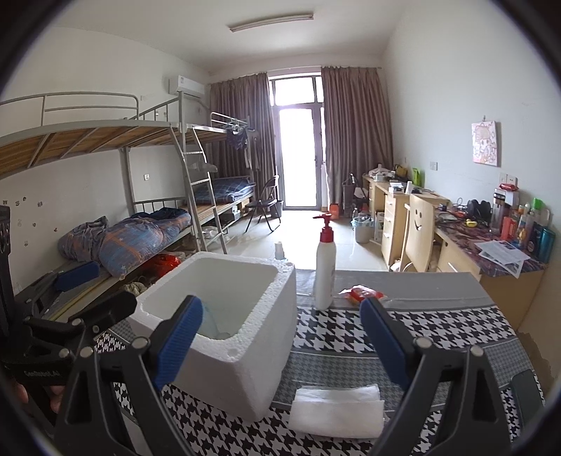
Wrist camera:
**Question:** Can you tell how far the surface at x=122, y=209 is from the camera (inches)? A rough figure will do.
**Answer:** roughly 82 in

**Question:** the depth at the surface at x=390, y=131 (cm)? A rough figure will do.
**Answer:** roughly 303 cm

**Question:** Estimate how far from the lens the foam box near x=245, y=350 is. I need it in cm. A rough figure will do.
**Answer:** roughly 16 cm

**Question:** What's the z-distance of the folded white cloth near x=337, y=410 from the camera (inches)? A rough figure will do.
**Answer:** roughly 7 in

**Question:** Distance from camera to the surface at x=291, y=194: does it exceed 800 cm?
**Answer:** no

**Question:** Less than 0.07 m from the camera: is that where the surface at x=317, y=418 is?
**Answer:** no

